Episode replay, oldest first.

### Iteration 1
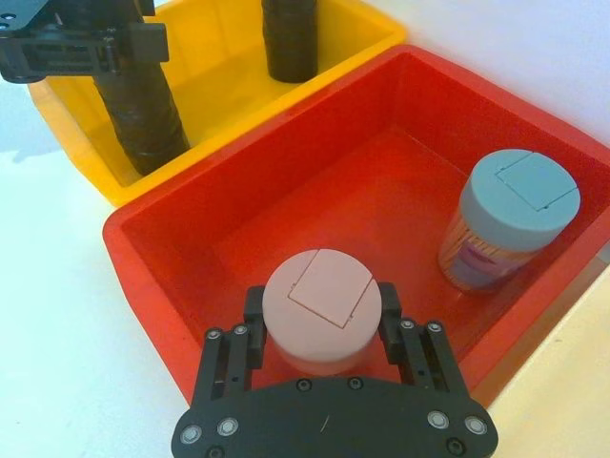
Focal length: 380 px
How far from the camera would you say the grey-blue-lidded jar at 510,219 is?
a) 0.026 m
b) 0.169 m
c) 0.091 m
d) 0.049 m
b)
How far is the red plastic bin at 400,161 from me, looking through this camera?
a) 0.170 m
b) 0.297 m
b)
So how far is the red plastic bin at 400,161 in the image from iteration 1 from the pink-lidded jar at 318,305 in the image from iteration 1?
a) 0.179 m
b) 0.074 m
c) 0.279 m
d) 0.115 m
a)
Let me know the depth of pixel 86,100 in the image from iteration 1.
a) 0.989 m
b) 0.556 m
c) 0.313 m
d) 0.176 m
c)

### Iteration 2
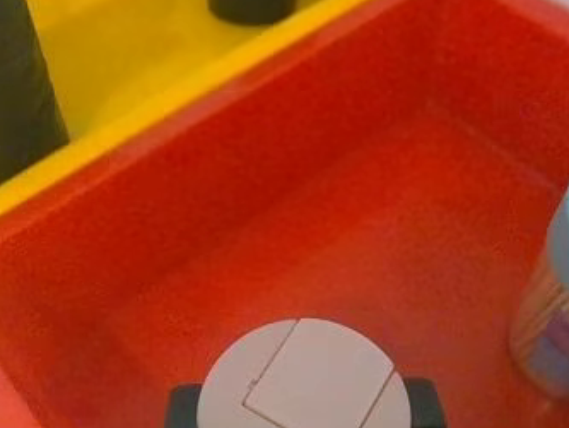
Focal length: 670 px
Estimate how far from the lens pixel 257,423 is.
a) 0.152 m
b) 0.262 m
a)
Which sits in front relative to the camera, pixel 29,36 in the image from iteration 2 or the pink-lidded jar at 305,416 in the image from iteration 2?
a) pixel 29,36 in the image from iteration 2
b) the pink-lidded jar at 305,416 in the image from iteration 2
b)
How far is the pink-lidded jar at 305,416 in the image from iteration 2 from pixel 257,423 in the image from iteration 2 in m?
0.011 m.
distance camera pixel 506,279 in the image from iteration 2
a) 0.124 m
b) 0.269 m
b)
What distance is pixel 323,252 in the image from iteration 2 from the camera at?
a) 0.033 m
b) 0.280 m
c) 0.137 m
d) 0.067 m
b)
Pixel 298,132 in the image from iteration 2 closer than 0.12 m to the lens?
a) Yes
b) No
b)
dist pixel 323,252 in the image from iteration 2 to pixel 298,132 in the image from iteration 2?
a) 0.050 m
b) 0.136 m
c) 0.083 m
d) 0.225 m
a)
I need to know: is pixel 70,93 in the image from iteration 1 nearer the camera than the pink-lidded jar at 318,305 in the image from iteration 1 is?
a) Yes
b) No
b)
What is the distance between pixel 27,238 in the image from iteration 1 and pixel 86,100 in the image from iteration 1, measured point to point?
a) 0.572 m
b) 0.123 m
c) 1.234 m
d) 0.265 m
b)
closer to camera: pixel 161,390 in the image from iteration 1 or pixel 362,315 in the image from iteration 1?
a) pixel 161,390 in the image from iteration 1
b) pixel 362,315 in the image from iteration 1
b)
